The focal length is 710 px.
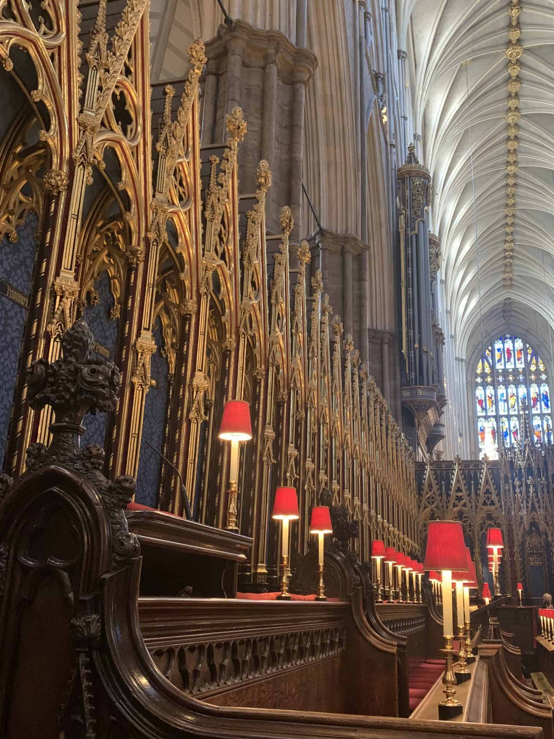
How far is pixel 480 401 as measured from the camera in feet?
153

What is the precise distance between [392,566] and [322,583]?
6960 millimetres

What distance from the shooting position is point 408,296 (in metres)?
18.2

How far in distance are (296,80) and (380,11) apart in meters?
11.2

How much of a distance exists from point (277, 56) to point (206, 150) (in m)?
2.64

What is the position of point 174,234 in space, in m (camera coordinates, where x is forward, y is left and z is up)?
(5.23, 0.74, 0.98)

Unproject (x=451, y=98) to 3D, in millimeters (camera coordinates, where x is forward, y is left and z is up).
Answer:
(29666, -7292, 11304)

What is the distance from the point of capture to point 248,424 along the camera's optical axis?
14.1ft

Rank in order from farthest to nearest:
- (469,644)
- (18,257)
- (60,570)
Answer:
(18,257) → (469,644) → (60,570)

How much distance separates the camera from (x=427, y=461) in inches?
814

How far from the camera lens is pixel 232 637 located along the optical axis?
217 centimetres

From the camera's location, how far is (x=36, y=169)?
15.1 feet

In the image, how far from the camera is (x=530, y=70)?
1123 inches

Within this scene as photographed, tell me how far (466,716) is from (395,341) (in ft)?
51.5

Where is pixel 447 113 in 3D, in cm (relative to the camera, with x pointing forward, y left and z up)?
(2988, -718, 1074)

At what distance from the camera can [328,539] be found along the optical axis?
6.48m

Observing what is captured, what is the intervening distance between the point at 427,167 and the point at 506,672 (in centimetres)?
2766

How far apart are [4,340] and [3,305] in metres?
0.27

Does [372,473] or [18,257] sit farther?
[372,473]

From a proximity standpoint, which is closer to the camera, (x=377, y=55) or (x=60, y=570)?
(x=60, y=570)

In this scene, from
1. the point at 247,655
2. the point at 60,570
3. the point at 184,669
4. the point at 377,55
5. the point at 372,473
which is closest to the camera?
the point at 60,570

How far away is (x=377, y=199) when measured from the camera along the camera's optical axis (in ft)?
59.8
